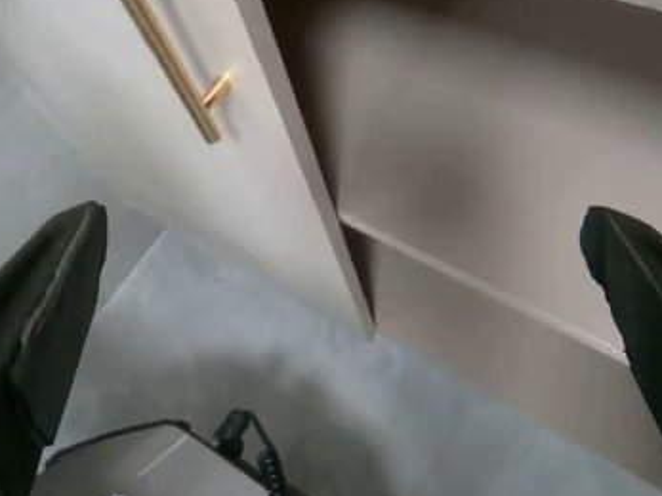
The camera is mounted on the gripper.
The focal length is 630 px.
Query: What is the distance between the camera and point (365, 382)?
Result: 86.9 centimetres
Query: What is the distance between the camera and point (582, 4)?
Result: 58.4 centimetres
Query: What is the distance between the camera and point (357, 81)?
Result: 58.9 centimetres
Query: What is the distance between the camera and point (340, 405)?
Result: 86.1 centimetres
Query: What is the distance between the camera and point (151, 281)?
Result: 99.1 centimetres
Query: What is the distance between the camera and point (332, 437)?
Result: 84.4 centimetres
